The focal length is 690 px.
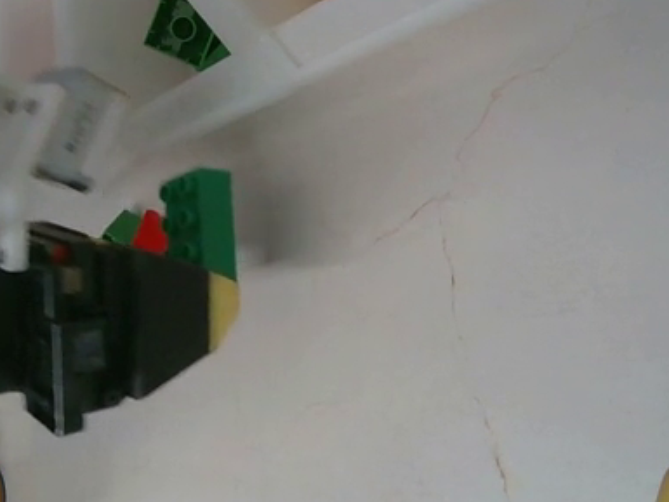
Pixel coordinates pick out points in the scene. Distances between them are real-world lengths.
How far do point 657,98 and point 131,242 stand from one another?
305 mm

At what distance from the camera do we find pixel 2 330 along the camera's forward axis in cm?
23.7

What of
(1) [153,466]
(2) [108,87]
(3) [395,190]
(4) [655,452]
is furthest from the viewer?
(1) [153,466]

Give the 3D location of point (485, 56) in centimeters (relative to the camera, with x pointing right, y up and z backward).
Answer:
(6.0, 7.7, -27.2)

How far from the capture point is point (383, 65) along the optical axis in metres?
0.308

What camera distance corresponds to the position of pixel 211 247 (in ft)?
1.034

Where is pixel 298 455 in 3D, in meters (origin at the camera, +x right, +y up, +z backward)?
(-0.018, -0.102, -0.340)

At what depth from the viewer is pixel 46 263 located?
0.240m

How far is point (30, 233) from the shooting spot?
0.868 feet

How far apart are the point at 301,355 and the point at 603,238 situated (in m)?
0.160

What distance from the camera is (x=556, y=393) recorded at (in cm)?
24.8

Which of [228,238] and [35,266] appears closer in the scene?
[35,266]

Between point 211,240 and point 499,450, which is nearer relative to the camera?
point 499,450

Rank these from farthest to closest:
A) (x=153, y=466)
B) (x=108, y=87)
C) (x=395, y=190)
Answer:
(x=153, y=466) → (x=395, y=190) → (x=108, y=87)

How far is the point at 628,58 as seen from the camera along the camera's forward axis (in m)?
0.234

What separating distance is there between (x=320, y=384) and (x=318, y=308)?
0.037m

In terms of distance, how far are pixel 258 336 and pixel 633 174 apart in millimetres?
206

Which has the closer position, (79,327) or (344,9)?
(79,327)

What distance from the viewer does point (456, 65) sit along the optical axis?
0.924 feet

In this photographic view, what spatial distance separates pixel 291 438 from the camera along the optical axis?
0.344m

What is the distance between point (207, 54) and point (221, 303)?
0.139 meters

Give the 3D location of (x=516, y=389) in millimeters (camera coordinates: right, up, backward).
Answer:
(68, -52, -258)

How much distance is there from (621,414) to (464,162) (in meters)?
0.111
